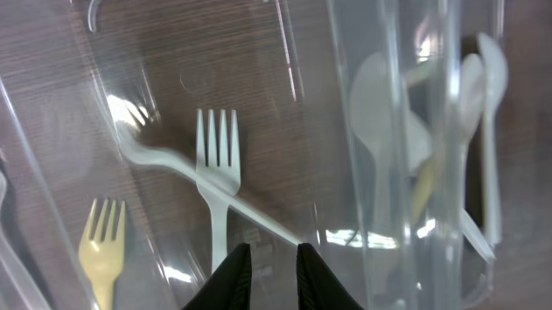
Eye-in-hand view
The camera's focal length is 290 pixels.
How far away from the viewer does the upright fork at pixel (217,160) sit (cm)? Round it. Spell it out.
eighteen centimetres
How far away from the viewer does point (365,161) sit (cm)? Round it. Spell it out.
twenty centimetres
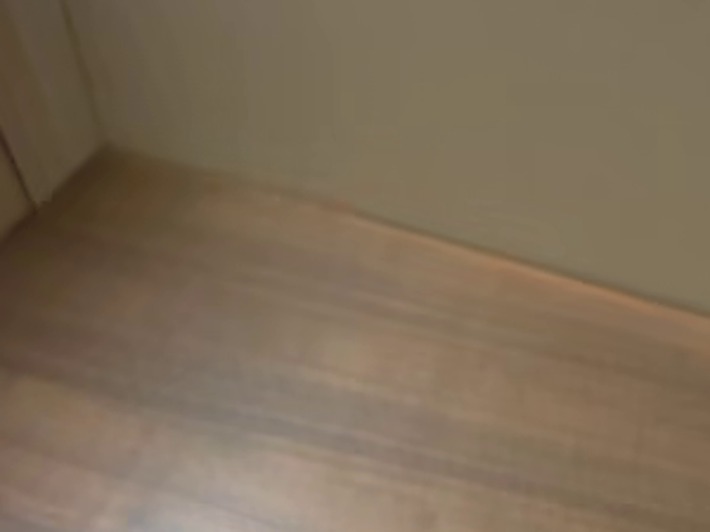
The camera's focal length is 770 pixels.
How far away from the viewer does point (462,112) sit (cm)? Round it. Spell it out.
sixty-six centimetres
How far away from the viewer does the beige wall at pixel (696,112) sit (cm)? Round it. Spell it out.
fifty-six centimetres
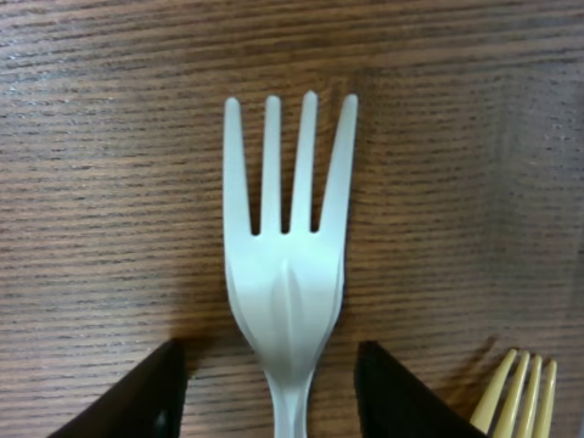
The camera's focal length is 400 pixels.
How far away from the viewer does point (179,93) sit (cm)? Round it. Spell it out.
eight centimetres
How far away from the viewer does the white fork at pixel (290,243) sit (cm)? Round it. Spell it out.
nine centimetres
